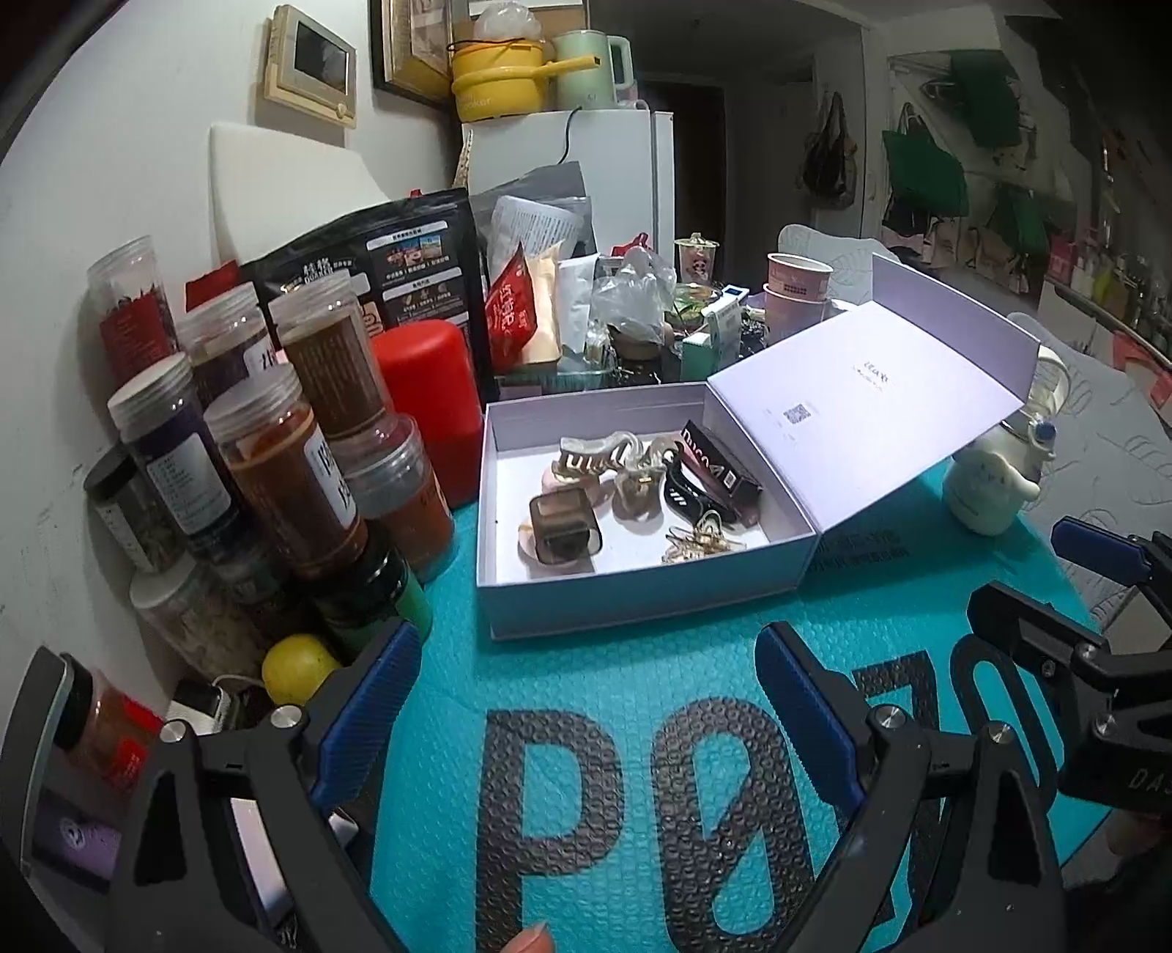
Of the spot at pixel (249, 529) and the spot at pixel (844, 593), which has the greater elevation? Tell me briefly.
The spot at pixel (249, 529) is higher.
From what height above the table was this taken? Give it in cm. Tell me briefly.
It's 25.9 cm up.
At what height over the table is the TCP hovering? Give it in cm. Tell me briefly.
I'd estimate 14.9 cm.
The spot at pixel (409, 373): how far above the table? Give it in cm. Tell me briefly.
It's 13.6 cm up.
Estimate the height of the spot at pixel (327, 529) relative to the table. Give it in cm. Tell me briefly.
Its height is 10.7 cm.
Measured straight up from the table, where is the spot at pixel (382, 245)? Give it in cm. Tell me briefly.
It's 22.8 cm up.
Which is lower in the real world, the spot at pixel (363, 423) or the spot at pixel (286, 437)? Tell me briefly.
It's the spot at pixel (363, 423).
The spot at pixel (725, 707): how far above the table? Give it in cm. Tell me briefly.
It's 0.0 cm up.
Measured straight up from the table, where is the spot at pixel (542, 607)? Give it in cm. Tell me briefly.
Its height is 3.3 cm.
